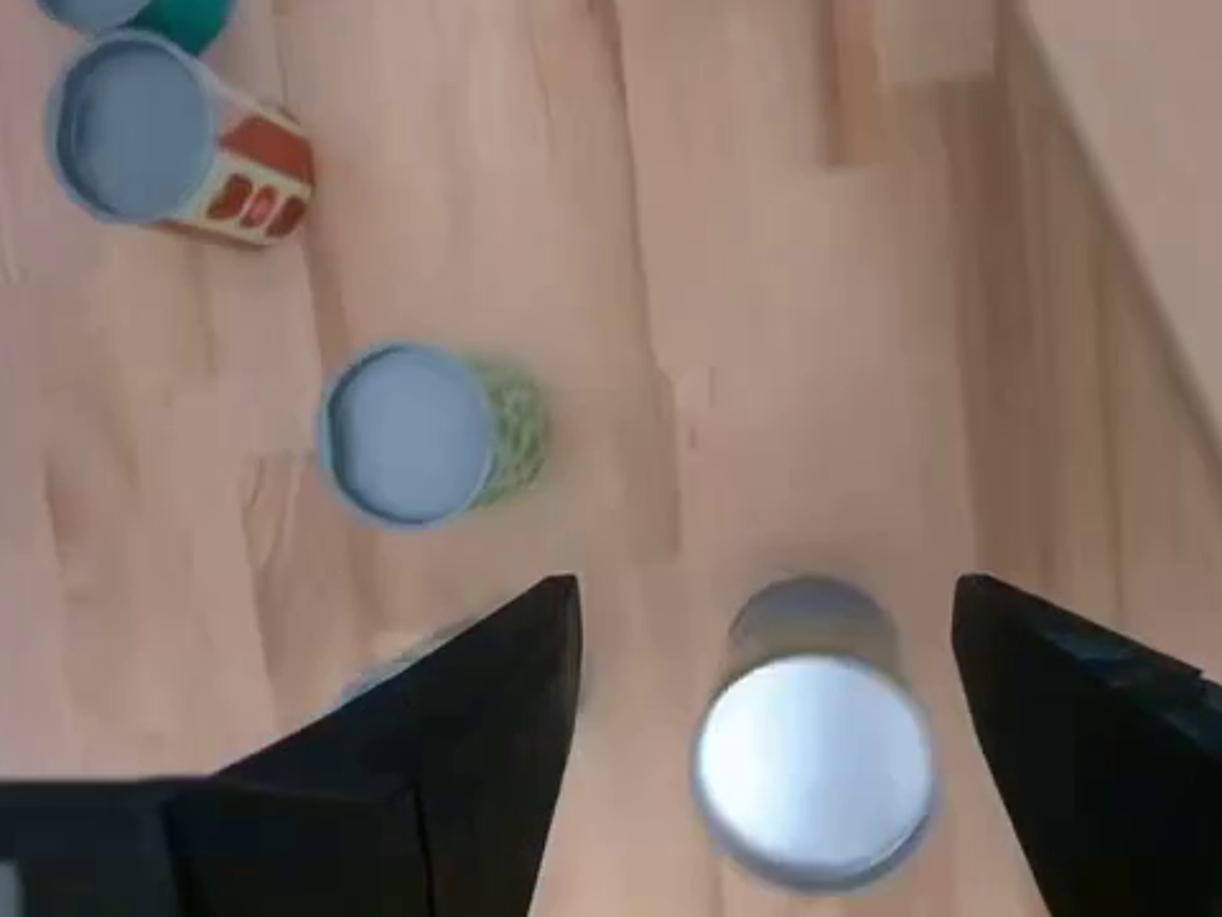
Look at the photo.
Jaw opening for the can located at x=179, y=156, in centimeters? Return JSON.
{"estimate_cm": 5.6}
